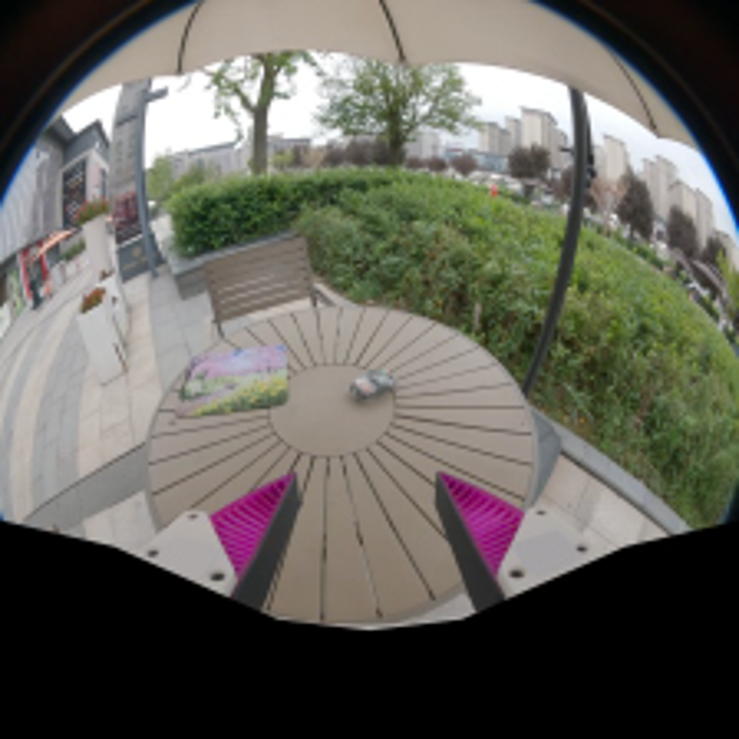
Q: Depth-wise, the round slatted wooden table at <397, 463> or the point at <305, 384>: which comes first? (Use "n/a" if it's out of view.)
A: round slatted wooden table at <397, 463>
Q: Calculate the distance from the wooden chair at <265, 275> to the point at <503, 456>. Answer in metres. Just the number. (Use "n/a" if it's out of view.)
A: 1.202
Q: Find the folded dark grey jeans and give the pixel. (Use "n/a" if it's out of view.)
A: n/a
Q: Give the range difference of the thick green hedge at <529, 282> relative to the point at <288, 361>. Answer in metres. Just the number. (Use "n/a" if it's out of view.)
A: 0.861
